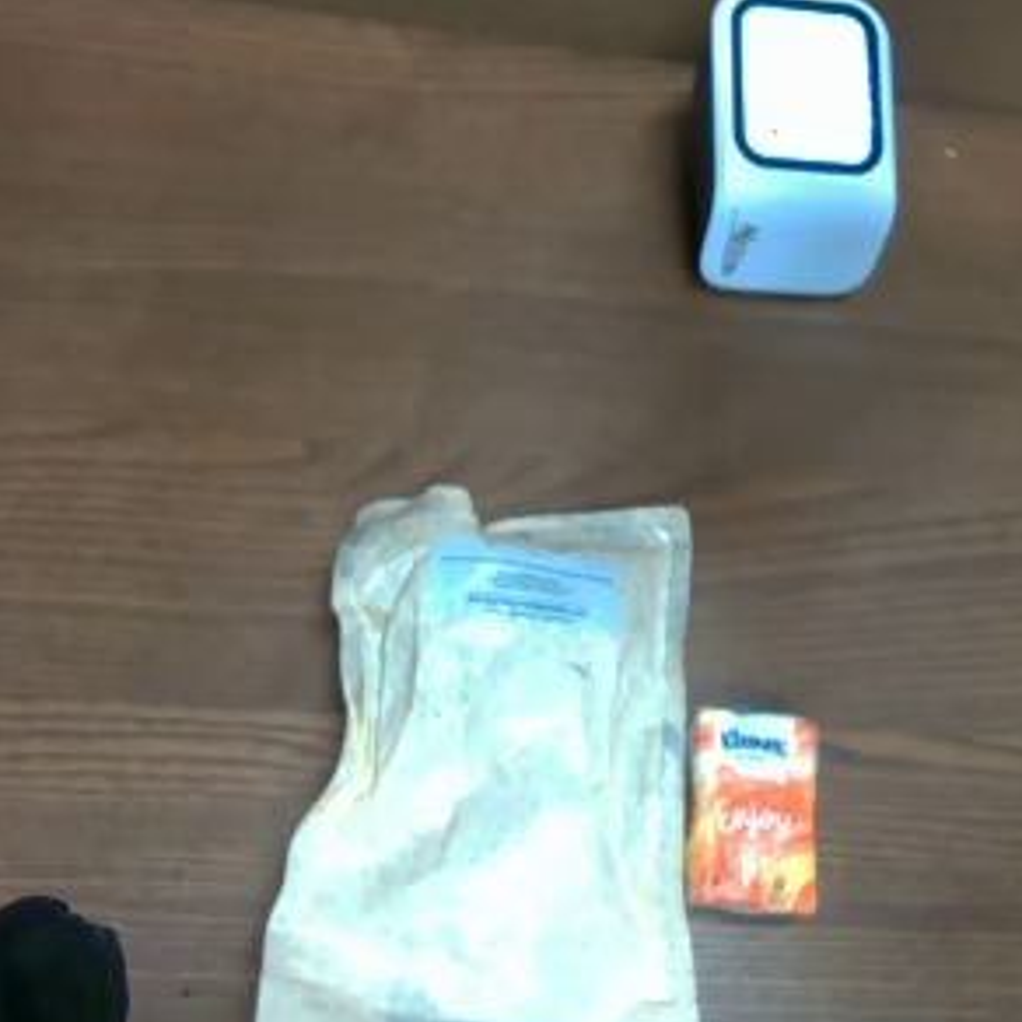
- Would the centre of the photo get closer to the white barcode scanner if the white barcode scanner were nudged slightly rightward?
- No.
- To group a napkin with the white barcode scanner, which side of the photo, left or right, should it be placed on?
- Right.
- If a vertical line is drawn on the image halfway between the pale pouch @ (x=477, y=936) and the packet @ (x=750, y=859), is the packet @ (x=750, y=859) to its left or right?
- Right.
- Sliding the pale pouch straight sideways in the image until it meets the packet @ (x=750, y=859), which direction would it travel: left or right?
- Right.
